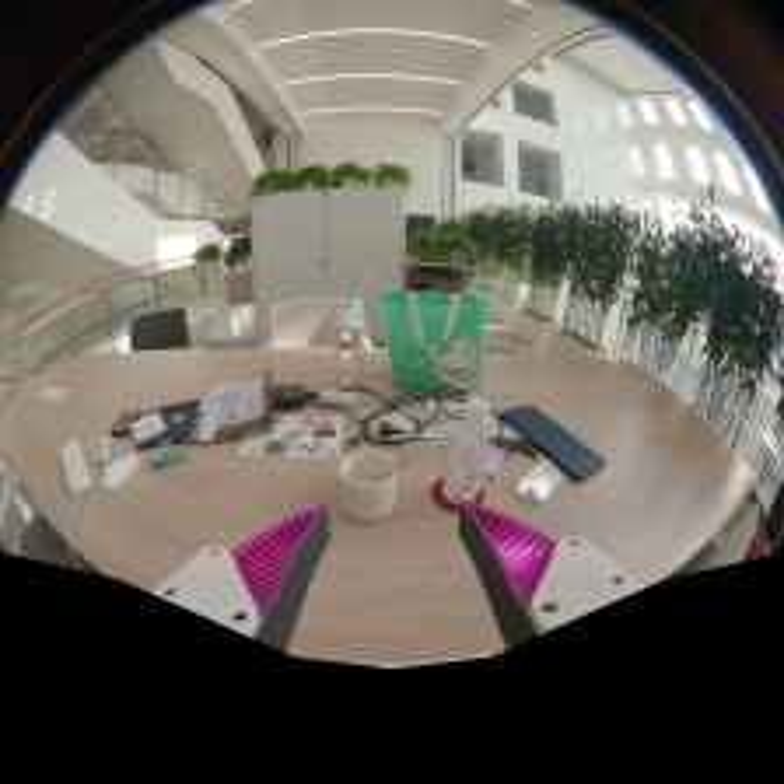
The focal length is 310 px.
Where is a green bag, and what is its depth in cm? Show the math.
Location: (435, 337)
Edge pixels: (434, 292), (434, 386)
Span in the image = 386 - 292 = 94 px
Physical span ~ 24.1 cm
Depth = focal length * physical span / span in the image = 310 * 24.1 / 94 = 79.5 cm
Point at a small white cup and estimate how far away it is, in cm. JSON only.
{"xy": [362, 498], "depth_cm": 40.3}
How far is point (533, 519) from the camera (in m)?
0.422
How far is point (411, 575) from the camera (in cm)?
34.1
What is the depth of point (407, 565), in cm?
35.6
